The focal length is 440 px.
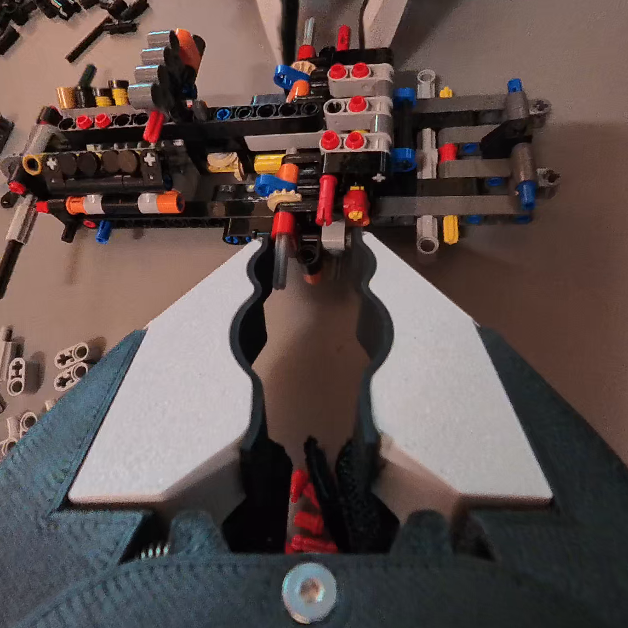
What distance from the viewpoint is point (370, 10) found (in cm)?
15.4

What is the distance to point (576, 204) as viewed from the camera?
0.164m

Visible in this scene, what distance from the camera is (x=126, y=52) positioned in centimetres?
21.9

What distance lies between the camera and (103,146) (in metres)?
0.167

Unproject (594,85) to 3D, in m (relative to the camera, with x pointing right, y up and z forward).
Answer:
(0.113, 0.093, 0.172)

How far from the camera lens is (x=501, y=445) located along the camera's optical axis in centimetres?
7.1

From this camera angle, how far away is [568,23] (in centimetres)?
18.0

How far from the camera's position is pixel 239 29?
0.210m

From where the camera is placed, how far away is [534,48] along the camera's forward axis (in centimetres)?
18.0

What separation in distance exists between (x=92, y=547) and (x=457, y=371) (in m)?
0.064

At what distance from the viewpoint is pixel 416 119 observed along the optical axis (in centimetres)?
16.9

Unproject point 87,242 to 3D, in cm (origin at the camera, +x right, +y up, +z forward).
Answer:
(-10.3, 3.4, 19.9)

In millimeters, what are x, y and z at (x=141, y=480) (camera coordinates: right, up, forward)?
(-25, -24, 67)
